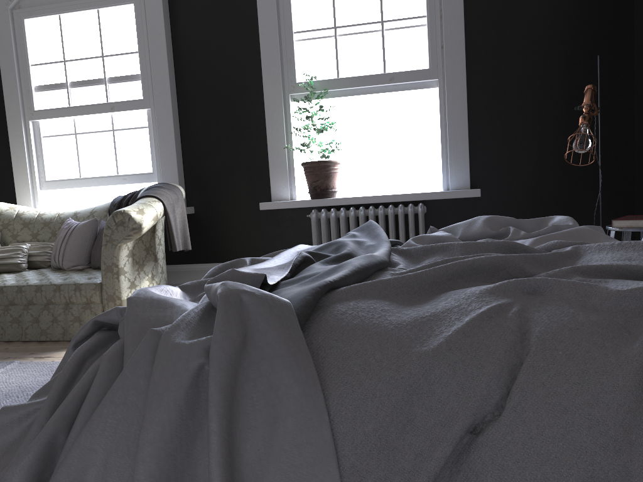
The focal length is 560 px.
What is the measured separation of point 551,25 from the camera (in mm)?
4808

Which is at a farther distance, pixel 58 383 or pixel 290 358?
pixel 58 383

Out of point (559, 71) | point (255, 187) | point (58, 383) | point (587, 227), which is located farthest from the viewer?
point (255, 187)

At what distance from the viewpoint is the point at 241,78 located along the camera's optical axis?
17.7 ft

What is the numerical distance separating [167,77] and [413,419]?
4.98m

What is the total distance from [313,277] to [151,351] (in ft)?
1.89

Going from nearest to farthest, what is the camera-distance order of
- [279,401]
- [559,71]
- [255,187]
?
[279,401] < [559,71] < [255,187]

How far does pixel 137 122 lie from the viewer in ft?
18.4

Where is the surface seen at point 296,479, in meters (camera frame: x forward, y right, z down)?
(1.11, -0.05, 0.45)

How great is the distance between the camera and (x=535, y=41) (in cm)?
485

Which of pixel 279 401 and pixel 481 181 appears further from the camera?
pixel 481 181

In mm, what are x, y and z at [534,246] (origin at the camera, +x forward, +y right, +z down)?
(2067, 789, -22)

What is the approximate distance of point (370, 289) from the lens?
151cm

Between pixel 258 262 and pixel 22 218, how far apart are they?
3.85 metres

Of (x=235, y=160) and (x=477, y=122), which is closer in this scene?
(x=477, y=122)

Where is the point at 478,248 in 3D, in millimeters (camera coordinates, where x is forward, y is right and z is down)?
(2051, 579, -12)

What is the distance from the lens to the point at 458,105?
490cm

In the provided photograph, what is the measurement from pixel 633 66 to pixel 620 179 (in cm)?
95

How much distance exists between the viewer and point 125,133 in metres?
5.64

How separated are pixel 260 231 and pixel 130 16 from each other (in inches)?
96.6

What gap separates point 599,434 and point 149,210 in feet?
11.7

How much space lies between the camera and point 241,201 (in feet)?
18.1

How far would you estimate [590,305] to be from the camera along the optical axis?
1293mm
